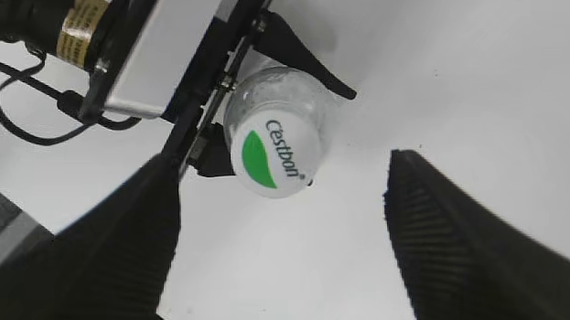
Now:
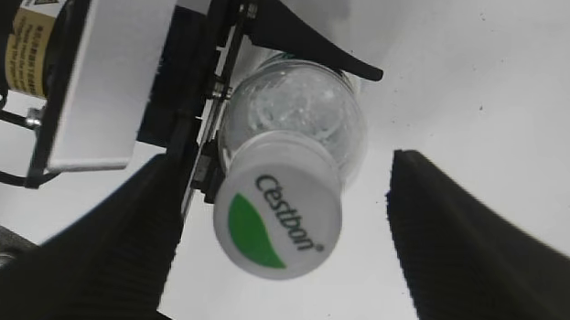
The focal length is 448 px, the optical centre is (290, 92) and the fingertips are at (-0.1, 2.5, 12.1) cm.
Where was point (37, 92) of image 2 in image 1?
[78, 60]
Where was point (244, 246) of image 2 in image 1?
[251, 169]
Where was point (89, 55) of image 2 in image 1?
[154, 28]
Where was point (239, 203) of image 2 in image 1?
[252, 137]
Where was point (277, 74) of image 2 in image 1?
[277, 73]
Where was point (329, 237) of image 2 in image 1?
[309, 170]
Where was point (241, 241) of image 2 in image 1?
[249, 166]
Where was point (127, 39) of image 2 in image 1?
[183, 21]
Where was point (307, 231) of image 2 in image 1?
[295, 164]
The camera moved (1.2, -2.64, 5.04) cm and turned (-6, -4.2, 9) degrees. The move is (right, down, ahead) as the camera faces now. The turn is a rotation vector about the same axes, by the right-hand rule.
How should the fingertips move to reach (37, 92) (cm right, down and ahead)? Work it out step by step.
Match in image 1: (78, 60)
Lens distortion: small
Without the rotation = (78, 60) rotated by (6, 4.2, -9) degrees = (109, 45)
Parallax in x = 109 − 37 = 72 px
Pixels from centre = 109 − 290 = -181 px
Depth = (focal length × move right − pixels from centre × move ahead) ÷ parallax = (448 × 1.2 − (-181) × 5.04) ÷ 72 = (537.6 − (-912.24)) ÷ 72 = 1449.84 ÷ 72 = 20.1 cm
Right of the camera ≈ -11.2 cm
Down from the camera ≈ 0.0 cm
From the fingertips = (right, down, depth) − fingertips = (-11.2, 0.0, 20.1) − (-0.1, 2.5, 12.1) = (-11.1, -2.5, 8.0) cm
Between the fingers? no
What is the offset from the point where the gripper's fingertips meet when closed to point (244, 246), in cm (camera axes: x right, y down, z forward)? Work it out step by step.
Match in image 1: (251, 169)
Lens distortion: small
Without the rotation = (251, 169) rotated by (6, 4.2, -9) degrees = (293, 124)
Parallax in y = 124 − 246 = -122 px
Pixels from centre = 124 − 92 = 32 px
Depth = (focal length × move down − pixels from centre × move ahead) ÷ parallax = (448 × (-2.64) − 32 × 5.04) ÷ (-122) = (-1182.72 − 161.28) ÷ (-122) = -1344 ÷ (-122) = 11.0 cm
Right of the camera = (x − centre x) × depth ÷ focal length = (244 − 290) × 11.0 ÷ 448 = -1.1 cm
Down from the camera = (y − centre y) × depth ÷ focal length = (246 − 92) × 11.0 ÷ 448 = 3.8 cm
From the fingertips = (right, down, depth) − fingertips = (-1.1, 3.8, 11.0) − (-0.1, 2.5, 12.1) = (-1.0, 1.3, -1.1) cm
Between the fingers? yes
